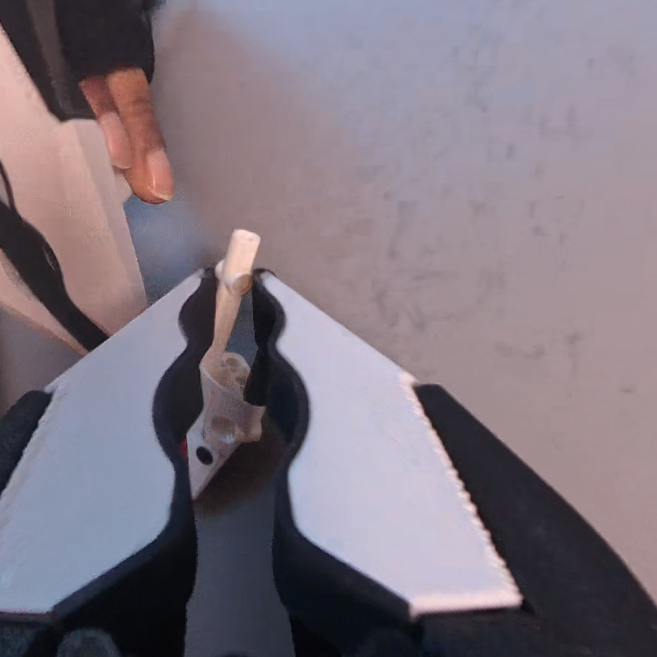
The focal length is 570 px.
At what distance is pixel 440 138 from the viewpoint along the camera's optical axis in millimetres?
161

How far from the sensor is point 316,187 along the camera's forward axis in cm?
17.9

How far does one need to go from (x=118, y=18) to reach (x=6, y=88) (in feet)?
0.151

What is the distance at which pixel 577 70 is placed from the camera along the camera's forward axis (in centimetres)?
14.6

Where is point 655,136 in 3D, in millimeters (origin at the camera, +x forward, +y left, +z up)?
(135, -68, 41)

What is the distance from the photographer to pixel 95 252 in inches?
5.34

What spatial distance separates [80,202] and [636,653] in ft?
0.427

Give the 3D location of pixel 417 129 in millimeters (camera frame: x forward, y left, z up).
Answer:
(165, -23, 56)

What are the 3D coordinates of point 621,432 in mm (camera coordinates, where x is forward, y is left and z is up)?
(129, -59, -21)

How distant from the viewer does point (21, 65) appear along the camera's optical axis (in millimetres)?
120

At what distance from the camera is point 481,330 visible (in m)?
0.146

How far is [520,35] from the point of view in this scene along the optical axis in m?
0.154

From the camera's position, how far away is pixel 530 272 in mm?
143

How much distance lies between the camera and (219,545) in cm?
17.4
